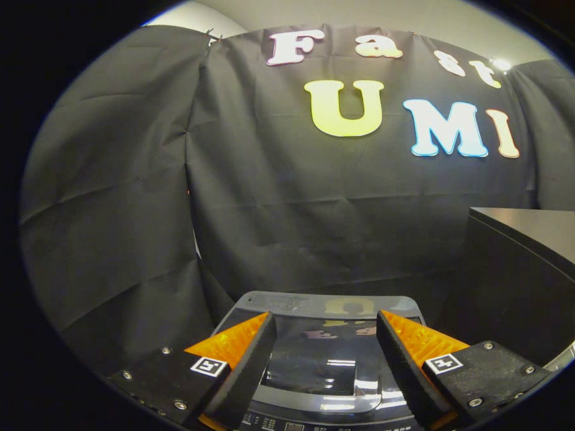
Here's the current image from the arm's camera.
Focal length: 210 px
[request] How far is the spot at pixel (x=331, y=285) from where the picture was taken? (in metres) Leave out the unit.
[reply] 0.810
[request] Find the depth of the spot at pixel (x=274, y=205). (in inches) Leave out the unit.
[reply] 30.0
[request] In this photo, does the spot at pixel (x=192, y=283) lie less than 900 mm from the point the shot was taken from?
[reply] yes
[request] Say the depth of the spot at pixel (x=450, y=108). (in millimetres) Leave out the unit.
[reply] 584
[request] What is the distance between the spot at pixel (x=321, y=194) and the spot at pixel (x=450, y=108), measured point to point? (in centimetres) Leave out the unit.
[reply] 72.8
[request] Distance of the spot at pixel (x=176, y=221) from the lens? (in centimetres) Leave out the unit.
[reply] 67.3
